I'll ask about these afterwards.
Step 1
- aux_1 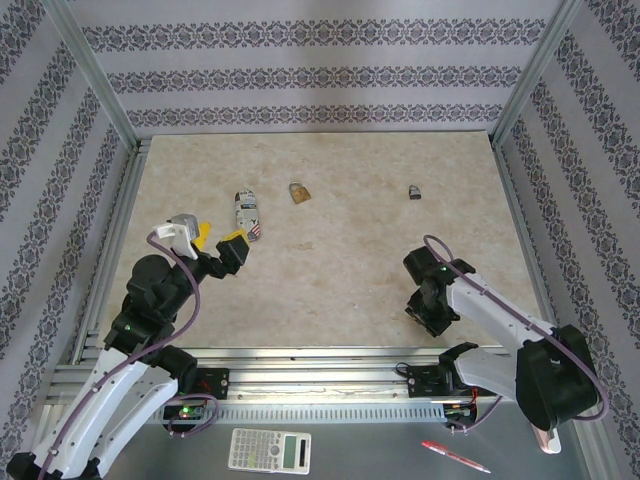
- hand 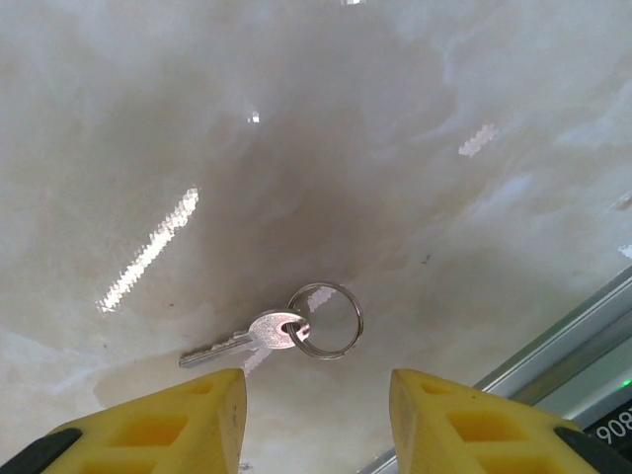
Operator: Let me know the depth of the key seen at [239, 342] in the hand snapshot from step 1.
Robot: 0.109 metres
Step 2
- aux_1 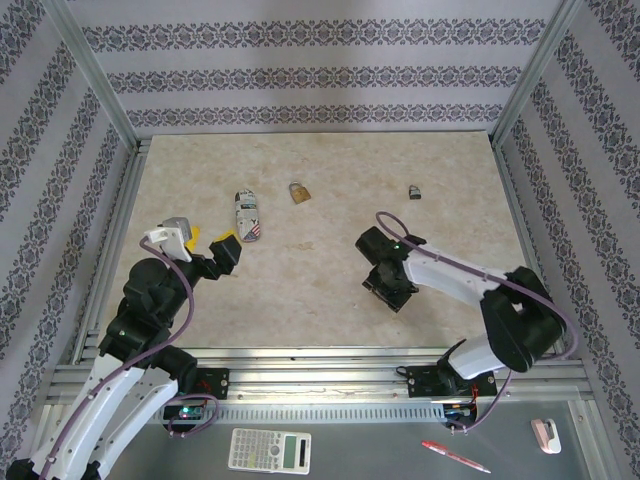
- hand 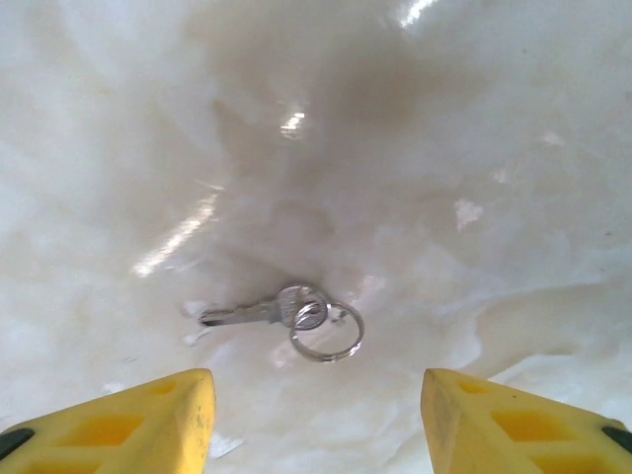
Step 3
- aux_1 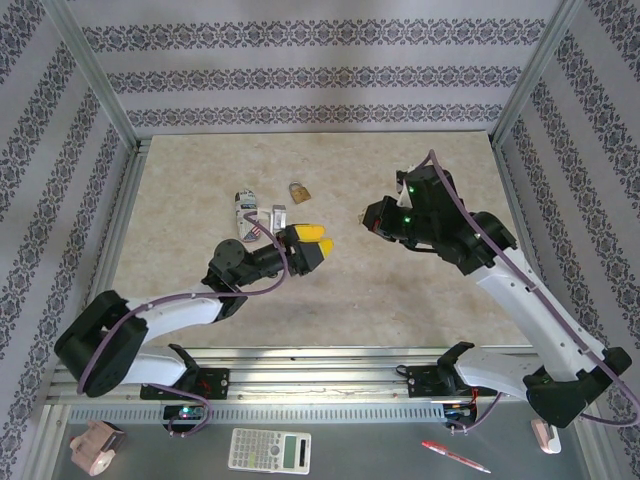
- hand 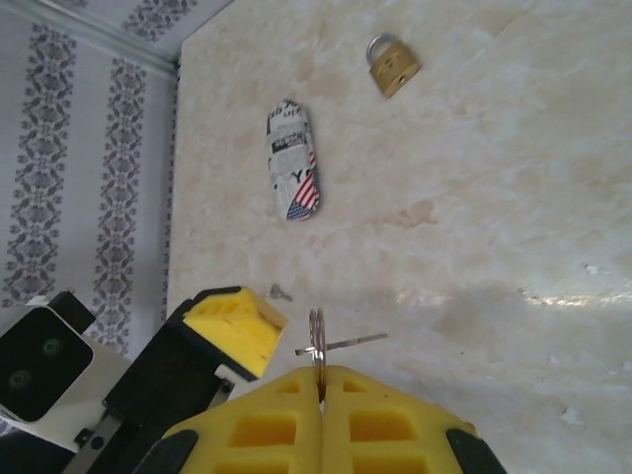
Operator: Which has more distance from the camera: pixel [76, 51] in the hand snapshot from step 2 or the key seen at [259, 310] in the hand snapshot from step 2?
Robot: the key seen at [259, 310] in the hand snapshot from step 2
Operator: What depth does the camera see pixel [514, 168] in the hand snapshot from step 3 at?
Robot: 0.344 metres
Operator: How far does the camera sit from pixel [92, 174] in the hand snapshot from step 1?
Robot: 0.088 metres
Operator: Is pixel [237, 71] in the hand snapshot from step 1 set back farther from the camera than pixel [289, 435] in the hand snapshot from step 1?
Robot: no
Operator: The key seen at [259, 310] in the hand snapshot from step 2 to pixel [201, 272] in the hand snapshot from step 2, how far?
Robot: 0.020 metres
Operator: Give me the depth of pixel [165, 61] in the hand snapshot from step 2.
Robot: 0.092 metres
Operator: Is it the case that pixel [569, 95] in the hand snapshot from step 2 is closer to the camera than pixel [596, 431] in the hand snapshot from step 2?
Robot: no
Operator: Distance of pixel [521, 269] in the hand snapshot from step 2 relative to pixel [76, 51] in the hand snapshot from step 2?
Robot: 0.127 metres
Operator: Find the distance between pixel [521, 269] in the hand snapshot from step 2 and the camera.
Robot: 0.108 metres
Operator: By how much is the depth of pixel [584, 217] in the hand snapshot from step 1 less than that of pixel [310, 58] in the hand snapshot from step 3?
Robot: 0.434 metres
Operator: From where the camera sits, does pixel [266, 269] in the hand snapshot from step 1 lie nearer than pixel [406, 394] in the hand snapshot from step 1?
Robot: no
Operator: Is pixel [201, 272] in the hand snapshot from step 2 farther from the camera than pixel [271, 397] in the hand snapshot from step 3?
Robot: yes
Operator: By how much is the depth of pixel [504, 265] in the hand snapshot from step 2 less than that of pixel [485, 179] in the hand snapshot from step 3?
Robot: 0.253 metres
